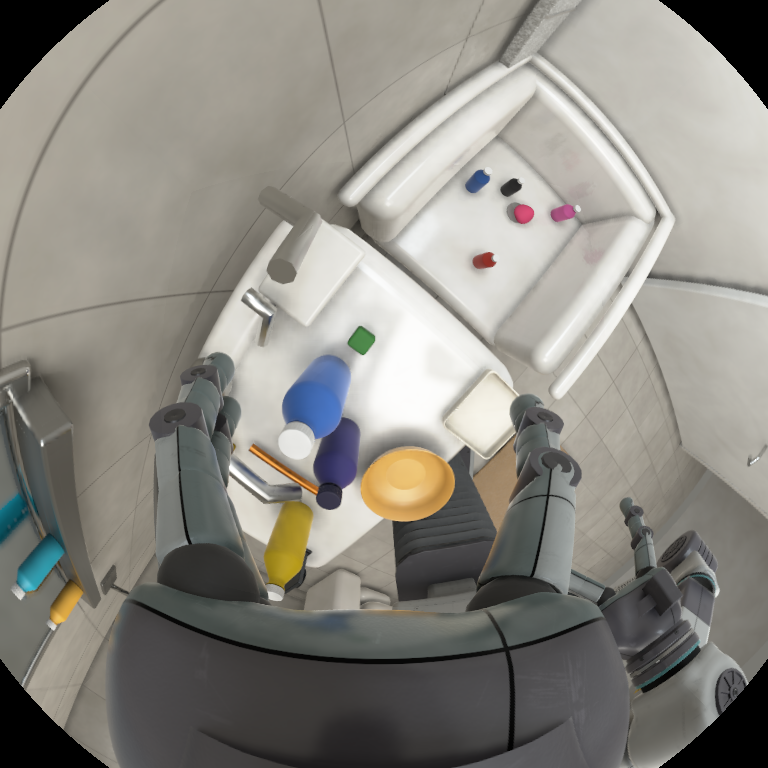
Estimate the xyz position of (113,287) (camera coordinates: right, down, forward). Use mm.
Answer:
(-304, -109, 203)

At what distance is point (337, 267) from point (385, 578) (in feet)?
7.447

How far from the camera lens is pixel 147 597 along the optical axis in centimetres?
2.0

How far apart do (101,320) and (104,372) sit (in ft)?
0.323

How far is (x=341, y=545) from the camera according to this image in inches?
23.69

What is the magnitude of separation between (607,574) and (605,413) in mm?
2829

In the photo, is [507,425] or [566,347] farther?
[566,347]

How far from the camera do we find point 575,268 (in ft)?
2.907

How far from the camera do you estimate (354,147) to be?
47.1cm

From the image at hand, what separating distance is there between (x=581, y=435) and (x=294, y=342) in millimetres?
1816

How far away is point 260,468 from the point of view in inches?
20.52

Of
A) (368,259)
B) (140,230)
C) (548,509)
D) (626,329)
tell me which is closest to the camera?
(548,509)

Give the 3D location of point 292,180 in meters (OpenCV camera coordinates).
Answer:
(-0.164, -0.364, 0.401)

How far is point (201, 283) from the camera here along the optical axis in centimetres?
39.6

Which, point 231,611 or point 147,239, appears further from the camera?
point 147,239

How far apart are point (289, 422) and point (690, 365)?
6.693ft

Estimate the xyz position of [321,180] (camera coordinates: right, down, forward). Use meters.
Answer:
(-0.134, -0.437, 0.493)

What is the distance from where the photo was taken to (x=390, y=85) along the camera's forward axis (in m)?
0.324

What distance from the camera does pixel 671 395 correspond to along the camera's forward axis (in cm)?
137.2

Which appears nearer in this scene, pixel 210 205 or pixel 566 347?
pixel 210 205

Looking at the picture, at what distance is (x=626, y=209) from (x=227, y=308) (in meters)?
1.375

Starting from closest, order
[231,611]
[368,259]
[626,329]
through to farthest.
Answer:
[231,611] → [368,259] → [626,329]

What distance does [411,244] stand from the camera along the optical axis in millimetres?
1062
